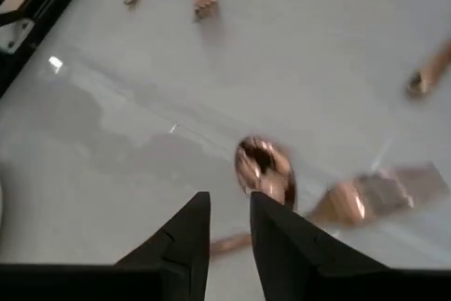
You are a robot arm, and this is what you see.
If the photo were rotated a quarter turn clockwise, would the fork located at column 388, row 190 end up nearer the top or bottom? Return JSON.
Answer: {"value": "bottom"}
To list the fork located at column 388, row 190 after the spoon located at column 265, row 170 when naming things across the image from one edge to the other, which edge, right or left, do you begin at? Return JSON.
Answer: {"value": "left"}
